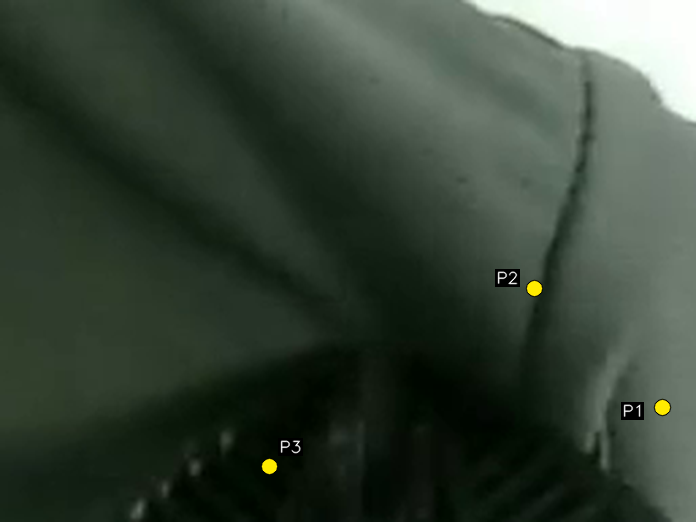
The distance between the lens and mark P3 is 0.112 meters.
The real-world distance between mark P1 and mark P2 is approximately 0.019 meters.
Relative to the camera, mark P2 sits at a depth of 0.117 meters.
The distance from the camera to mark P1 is 0.121 meters.
